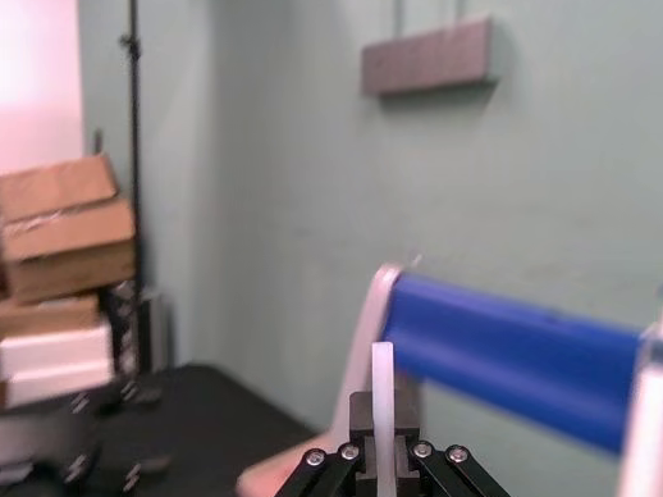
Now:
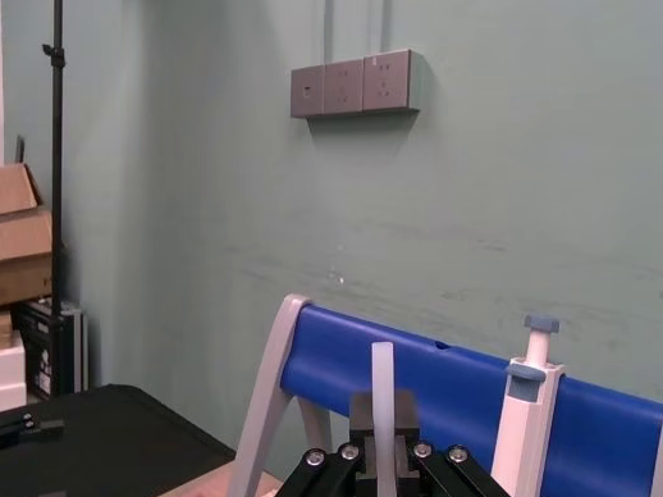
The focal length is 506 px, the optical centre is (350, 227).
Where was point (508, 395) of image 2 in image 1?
[645, 366]
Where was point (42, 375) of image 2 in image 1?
[126, 354]
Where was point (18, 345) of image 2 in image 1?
[105, 325]
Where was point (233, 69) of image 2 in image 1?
[301, 50]
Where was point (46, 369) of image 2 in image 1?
[130, 348]
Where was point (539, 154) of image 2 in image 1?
[635, 119]
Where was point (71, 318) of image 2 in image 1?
[148, 301]
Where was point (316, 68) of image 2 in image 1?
[388, 43]
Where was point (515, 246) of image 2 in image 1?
[608, 219]
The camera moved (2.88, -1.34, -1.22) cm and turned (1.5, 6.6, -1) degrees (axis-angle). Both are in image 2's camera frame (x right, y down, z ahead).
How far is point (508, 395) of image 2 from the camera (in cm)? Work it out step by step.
Same point in image 1: (645, 366)
Lens distortion: small
With the camera's turn undone = (645, 366) rotated by (-1.5, -6.6, 1) degrees = (571, 376)
Parallax in x = 571 - 508 = 63 px
Pixels from centre = 571 - 350 = 221 px
Depth = (focal length * move right - pixels from centre * move ahead) / parallax = (506 * 2.88 - 221 * (-1.22)) / 63 = (1457.28 - (-269.62)) / 63 = 1726.9 / 63 = 27.4 cm
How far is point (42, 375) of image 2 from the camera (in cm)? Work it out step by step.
Same point in image 1: (126, 354)
Lens distortion: small
With the camera's turn undone = (126, 354) rotated by (-1.5, -6.6, 1) degrees = (48, 372)
Parallax in x = 48 - 42 = 6 px, too small to triangulate
Estimated depth ≈ 162.2 cm
